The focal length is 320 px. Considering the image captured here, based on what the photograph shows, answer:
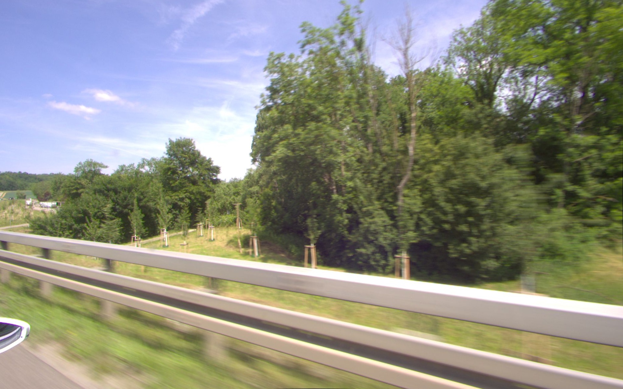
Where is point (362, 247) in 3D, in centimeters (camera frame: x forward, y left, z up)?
(2382, -379, -340)

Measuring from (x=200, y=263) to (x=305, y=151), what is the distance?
13.6 meters

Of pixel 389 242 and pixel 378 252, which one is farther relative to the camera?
pixel 378 252

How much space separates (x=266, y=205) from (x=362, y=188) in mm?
18343

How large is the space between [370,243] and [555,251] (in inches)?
423

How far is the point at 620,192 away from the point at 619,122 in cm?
553

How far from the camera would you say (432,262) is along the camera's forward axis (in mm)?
20809

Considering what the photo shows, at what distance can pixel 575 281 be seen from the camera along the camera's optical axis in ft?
53.3

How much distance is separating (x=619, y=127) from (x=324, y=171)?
68.3 ft

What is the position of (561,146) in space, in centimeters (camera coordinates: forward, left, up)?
(2172, -1705, 354)

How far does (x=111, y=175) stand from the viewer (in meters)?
46.8

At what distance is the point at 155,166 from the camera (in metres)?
61.1

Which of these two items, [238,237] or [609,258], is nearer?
[609,258]

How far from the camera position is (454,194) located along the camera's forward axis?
1931 centimetres

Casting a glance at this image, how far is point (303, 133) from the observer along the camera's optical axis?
781 inches

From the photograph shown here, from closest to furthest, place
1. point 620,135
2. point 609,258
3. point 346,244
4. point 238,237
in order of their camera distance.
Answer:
point 609,258, point 620,135, point 346,244, point 238,237

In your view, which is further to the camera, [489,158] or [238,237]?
[238,237]

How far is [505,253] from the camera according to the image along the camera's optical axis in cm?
1813

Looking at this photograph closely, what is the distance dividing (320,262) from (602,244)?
2223 cm

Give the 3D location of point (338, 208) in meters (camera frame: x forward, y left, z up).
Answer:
(29.88, -2.46, -0.76)

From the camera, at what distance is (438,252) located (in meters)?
19.4

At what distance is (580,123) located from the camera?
22071 millimetres

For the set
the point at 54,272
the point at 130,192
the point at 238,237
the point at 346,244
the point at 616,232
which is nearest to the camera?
the point at 54,272
